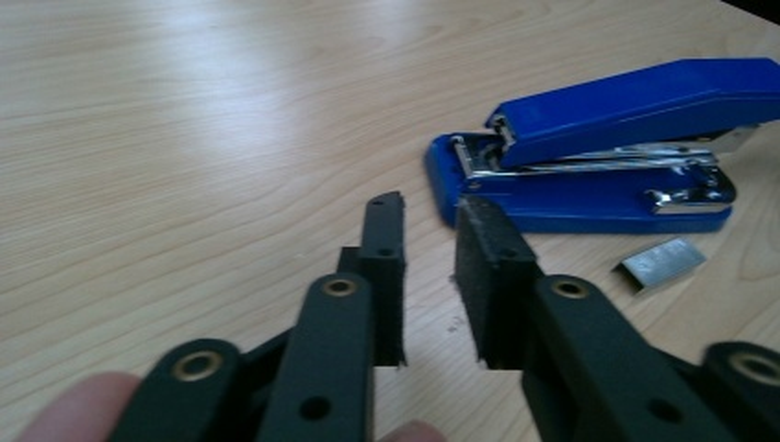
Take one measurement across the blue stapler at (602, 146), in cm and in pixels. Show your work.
Physical size ≈ 13.1 cm
Opposite edges: (431, 146), (736, 146)
Size in pixels = 736 − 431 = 305 px
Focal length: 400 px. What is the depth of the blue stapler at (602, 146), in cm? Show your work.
Depth = focal length × physical size / size in pixels = 400 × 13.1 / 305 = 17.2 cm
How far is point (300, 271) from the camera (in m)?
0.14
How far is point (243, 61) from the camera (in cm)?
21.5
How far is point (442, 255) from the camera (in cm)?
14.8
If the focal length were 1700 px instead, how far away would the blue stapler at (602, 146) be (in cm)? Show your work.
Depth = focal length × physical size / size in pixels = 1700 × 13.1 / 305 = 73.0 cm
